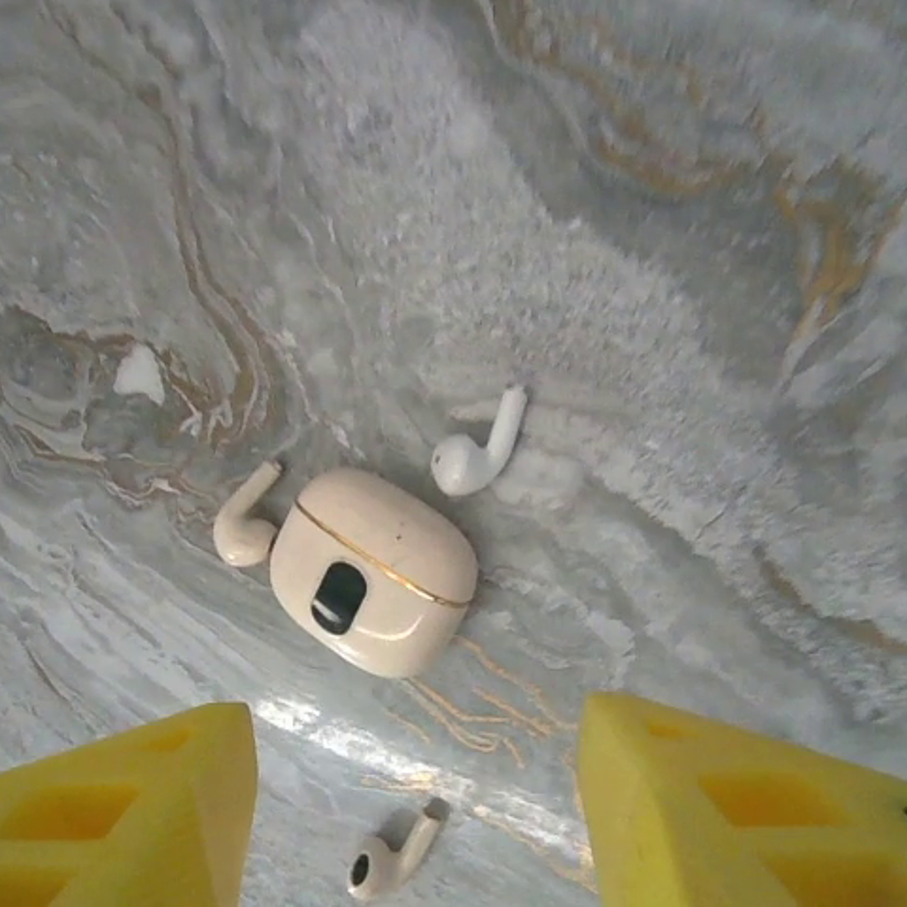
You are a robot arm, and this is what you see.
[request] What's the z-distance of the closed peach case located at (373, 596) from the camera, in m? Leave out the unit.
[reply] 0.180
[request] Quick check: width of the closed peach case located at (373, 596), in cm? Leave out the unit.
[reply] 5.3
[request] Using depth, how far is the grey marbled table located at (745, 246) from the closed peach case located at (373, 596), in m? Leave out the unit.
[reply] 0.120
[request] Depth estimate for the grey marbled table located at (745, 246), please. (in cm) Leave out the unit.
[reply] 16.9
